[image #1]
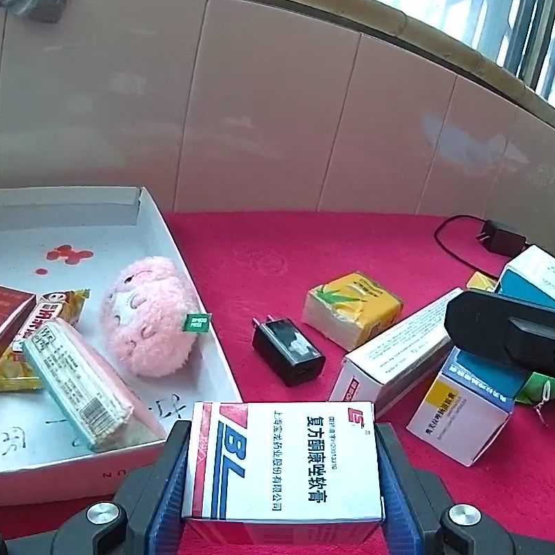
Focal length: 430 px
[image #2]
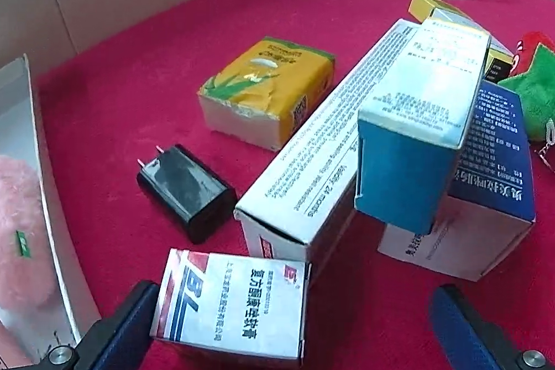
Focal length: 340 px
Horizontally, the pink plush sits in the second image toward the left.
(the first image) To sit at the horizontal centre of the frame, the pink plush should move right.
